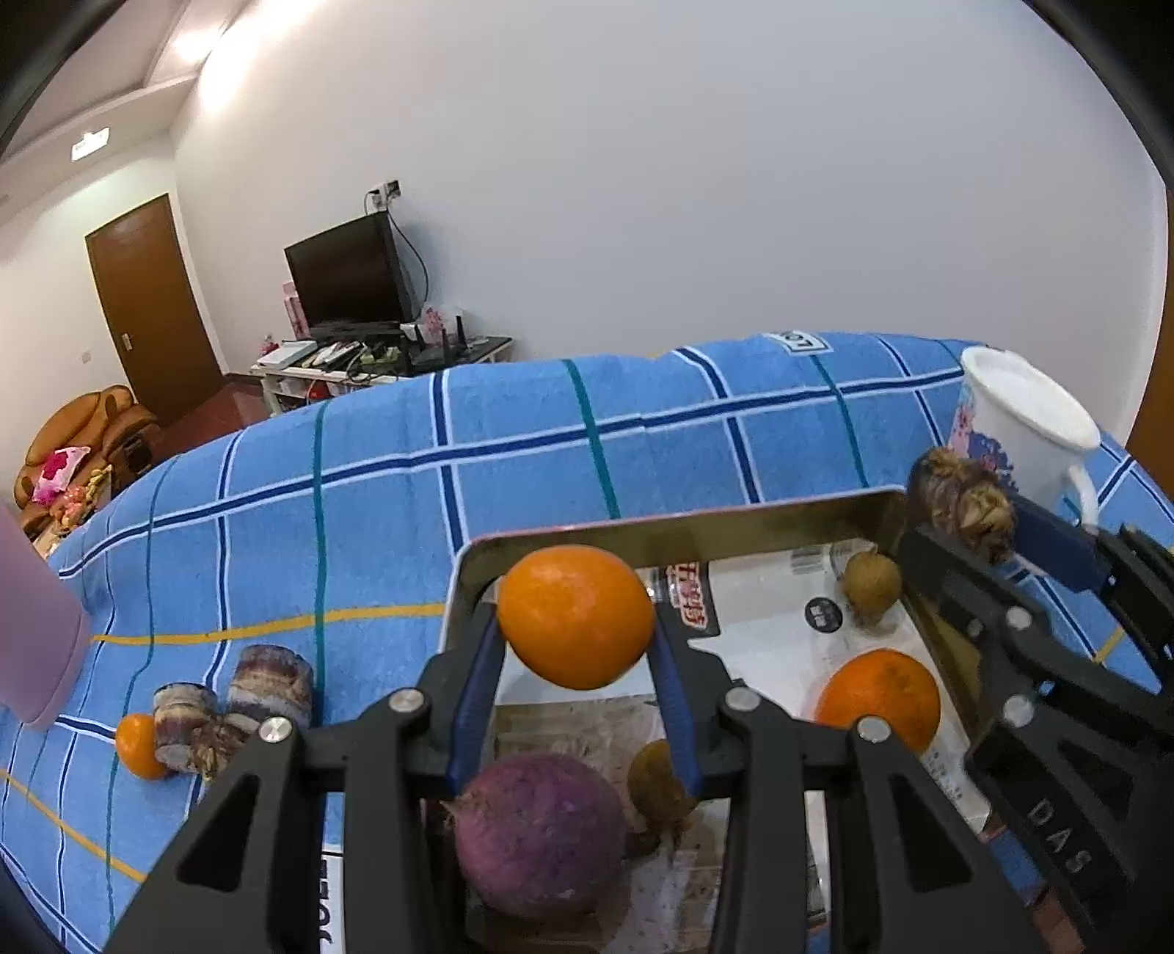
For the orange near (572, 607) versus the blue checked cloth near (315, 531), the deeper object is the blue checked cloth.
